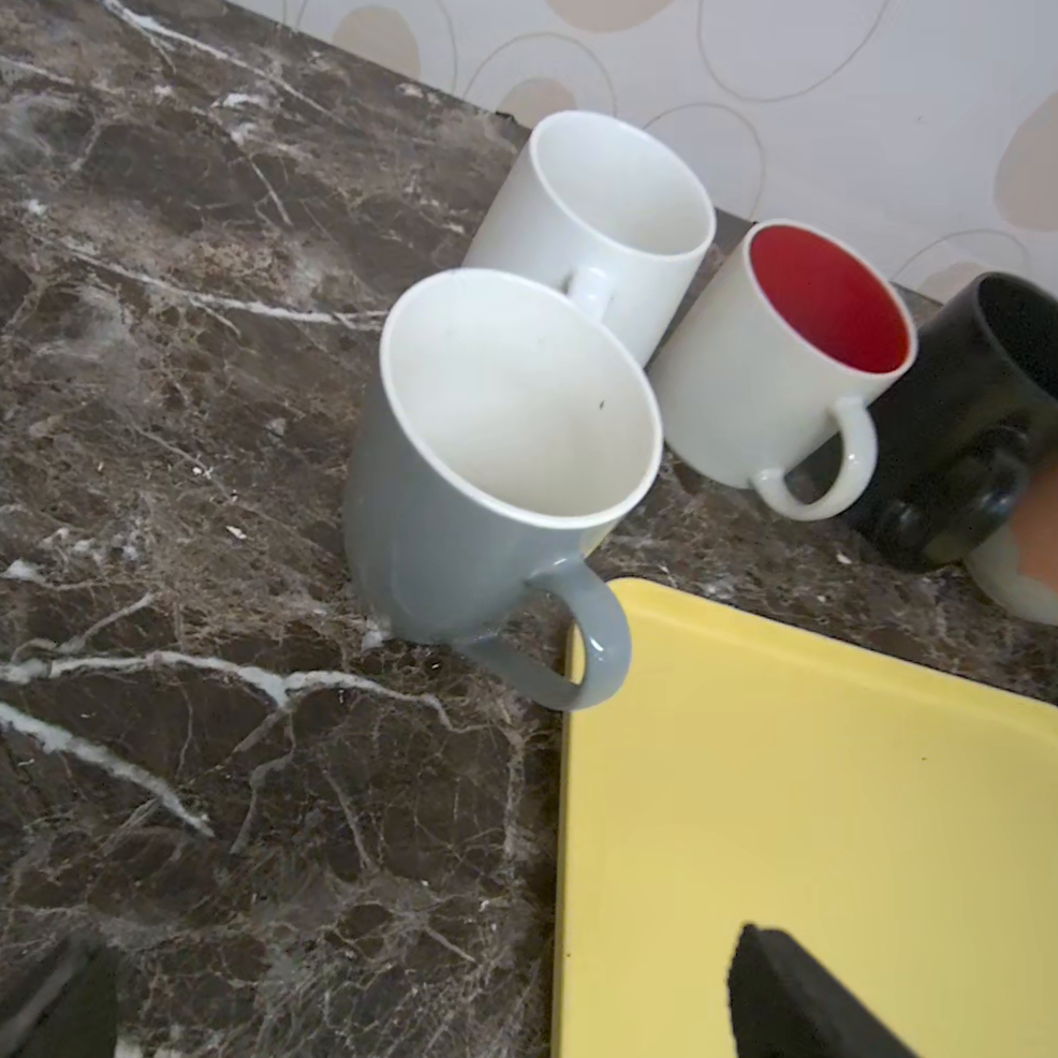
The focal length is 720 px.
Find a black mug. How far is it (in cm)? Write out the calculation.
Pixel: (1016, 385)
Opposite edges: (914, 362), (1024, 490)
Size in pixels = sqrt((1024 - 914)^2 + (490 - 362)^2) = 169 px
Real size: about 6.7 cm
Depth = focal length * real size / size in pixels = 720 * 6.7 / 169 = 28.5 cm
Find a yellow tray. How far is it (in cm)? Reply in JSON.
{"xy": [845, 796], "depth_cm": 28.3}
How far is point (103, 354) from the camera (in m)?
0.28
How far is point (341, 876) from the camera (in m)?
0.22
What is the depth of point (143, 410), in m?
0.27
